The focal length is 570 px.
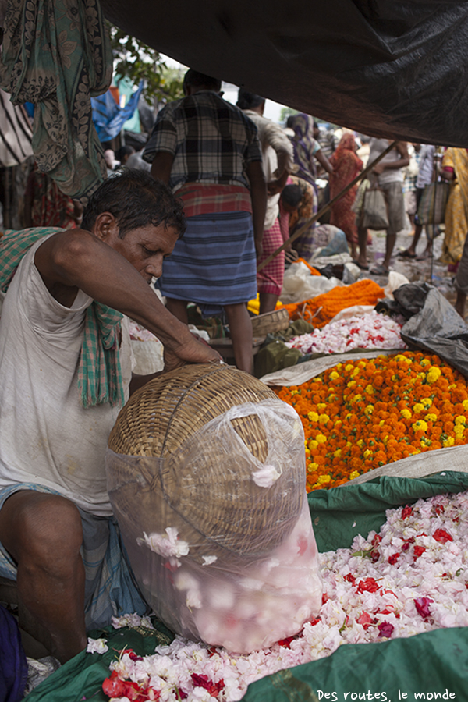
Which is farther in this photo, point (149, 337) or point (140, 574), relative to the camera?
point (149, 337)

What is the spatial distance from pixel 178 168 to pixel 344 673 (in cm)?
277

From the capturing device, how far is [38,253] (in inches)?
62.7

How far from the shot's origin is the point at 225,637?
155cm

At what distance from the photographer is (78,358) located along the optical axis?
1.77 m

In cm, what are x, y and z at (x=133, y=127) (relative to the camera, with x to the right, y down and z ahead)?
(-207, -461, 1173)

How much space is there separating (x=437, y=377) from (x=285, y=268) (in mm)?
4249

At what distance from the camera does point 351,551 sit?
2111 millimetres

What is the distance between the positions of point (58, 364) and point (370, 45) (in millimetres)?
1449

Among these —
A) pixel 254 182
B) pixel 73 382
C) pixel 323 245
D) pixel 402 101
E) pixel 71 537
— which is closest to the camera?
pixel 71 537

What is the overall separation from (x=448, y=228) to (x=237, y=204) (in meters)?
4.97

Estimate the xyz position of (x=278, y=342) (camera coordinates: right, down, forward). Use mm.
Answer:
(316, -63, 4016)

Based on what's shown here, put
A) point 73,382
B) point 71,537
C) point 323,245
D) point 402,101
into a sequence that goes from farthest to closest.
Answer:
1. point 323,245
2. point 402,101
3. point 73,382
4. point 71,537

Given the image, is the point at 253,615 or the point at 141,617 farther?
the point at 141,617

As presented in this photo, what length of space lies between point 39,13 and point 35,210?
3.43 m

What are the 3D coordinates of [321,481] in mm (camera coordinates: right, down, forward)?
(383, 570, 2482)

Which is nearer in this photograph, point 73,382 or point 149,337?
point 73,382

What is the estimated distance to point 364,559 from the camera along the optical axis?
2033 mm

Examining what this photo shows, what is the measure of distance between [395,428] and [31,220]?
4.33 m

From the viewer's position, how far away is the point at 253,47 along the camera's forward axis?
202cm

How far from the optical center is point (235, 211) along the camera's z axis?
3.38m

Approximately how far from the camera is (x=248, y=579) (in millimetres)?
1522

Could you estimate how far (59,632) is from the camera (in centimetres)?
158
